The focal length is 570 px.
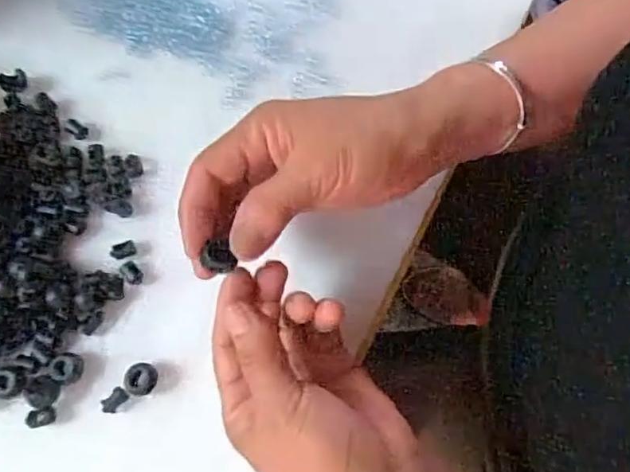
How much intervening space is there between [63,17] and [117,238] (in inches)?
6.74

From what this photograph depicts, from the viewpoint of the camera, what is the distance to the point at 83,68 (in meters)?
0.392

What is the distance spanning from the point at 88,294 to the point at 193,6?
0.207 m

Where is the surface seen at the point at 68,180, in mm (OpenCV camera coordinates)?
(-156, -35, 365)

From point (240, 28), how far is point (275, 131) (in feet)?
0.518

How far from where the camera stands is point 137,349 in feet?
1.114

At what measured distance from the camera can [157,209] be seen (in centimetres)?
36.3

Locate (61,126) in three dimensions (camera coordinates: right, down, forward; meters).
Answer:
(-0.165, -0.072, 0.377)

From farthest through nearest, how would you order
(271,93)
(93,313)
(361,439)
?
(271,93)
(93,313)
(361,439)

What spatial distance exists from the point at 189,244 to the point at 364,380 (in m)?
0.112

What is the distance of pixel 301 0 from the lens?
0.399 meters

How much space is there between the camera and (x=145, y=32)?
1.289 ft

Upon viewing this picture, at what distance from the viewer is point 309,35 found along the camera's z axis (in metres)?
0.393

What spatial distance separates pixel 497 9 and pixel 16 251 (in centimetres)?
36.1

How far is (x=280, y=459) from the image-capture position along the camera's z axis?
254 millimetres

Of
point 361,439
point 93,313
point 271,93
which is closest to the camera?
point 361,439

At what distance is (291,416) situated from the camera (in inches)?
9.96

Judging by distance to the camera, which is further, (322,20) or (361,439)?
(322,20)

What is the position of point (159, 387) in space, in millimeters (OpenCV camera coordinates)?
(-89, 87, 335)

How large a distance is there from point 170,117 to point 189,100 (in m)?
0.017

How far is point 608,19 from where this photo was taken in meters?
0.302

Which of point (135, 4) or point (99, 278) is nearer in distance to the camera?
point (99, 278)

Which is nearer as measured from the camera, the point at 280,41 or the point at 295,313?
the point at 295,313
